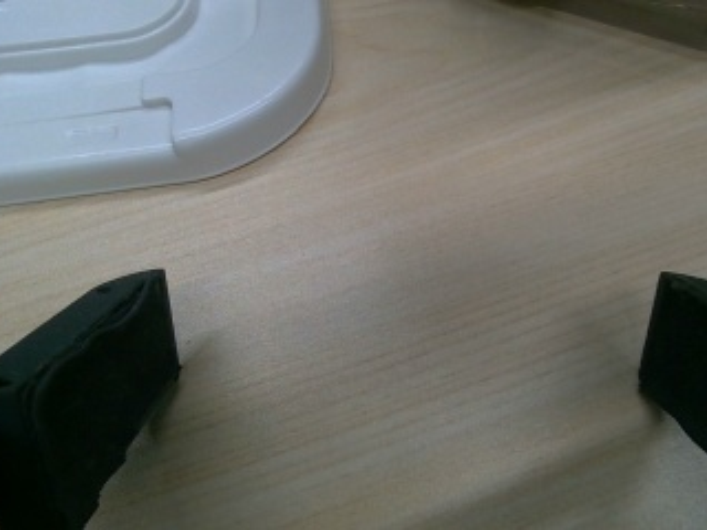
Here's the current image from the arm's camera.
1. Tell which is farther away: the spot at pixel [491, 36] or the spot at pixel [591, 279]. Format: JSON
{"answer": "spot at pixel [491, 36]"}
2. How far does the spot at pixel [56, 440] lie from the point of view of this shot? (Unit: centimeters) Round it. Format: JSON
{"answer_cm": 6}
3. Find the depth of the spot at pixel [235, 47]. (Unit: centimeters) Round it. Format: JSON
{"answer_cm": 13}
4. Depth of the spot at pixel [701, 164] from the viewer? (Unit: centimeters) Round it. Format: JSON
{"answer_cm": 12}
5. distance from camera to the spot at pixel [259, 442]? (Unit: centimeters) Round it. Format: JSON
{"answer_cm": 9}
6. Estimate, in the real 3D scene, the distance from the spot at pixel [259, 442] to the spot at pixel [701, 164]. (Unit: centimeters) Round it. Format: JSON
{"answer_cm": 13}
